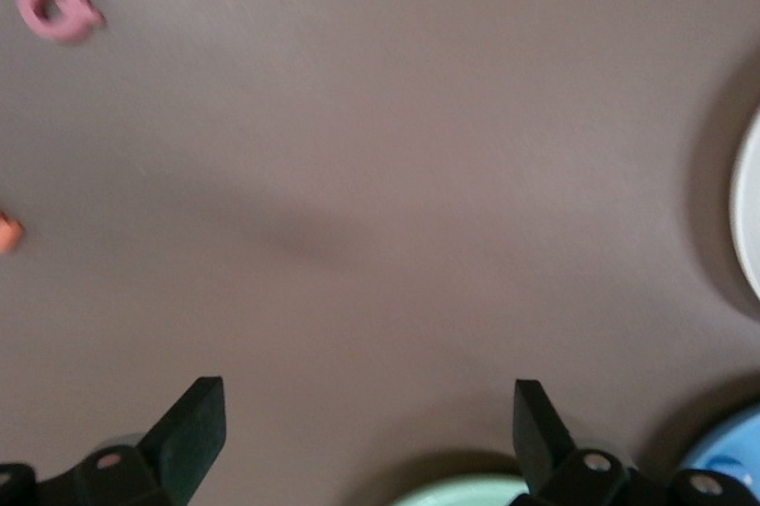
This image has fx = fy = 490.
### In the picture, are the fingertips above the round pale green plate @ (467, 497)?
Yes.

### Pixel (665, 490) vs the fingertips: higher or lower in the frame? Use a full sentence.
In the frame, pixel (665, 490) appears lower than the fingertips.

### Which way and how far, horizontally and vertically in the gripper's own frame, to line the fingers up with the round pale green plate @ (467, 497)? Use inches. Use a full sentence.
The sideways and vertical offset from the gripper's axis to the round pale green plate @ (467, 497) is 2.1 in right and 5.0 in down.

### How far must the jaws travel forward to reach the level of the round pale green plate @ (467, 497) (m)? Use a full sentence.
Measured along the approach axis, the fingertips are short of the round pale green plate @ (467, 497) by 0.138 m.

